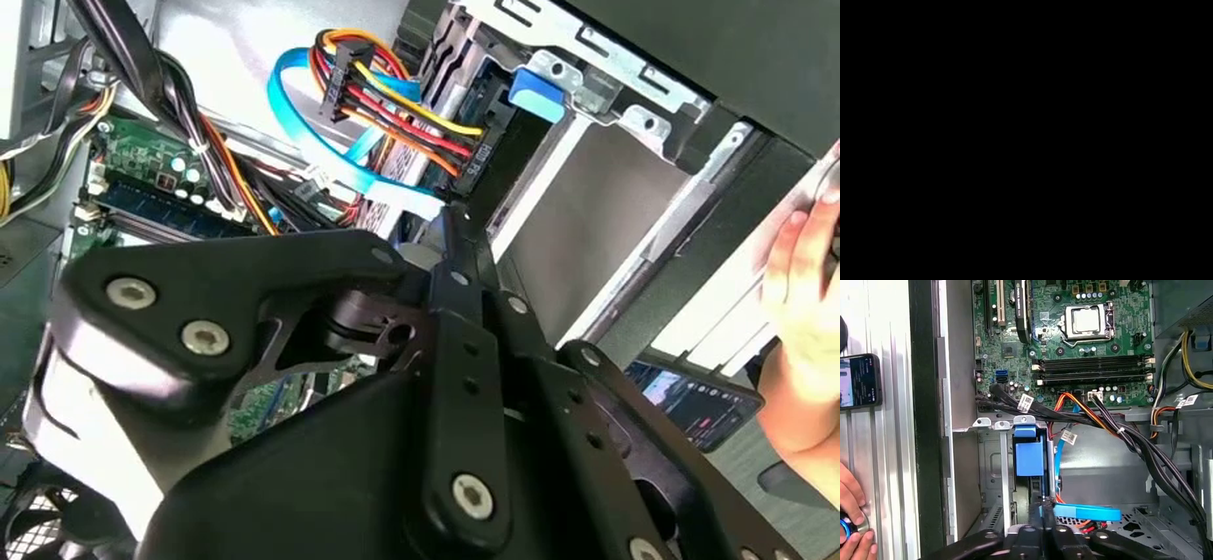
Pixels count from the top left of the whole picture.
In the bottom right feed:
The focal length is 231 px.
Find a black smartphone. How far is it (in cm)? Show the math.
Pixel: (859, 381)
Edge pixels: (857, 354), (861, 407)
Size in the image = √((861 - 857)² + (407 - 354)²) = 53 px
Physical size ≈ 7.9 cm
Depth = focal length × physical size / size in the image = 231 × 7.9 / 53 = 34.4 cm
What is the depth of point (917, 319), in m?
0.169
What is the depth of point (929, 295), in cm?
16.8
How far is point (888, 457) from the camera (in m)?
0.354
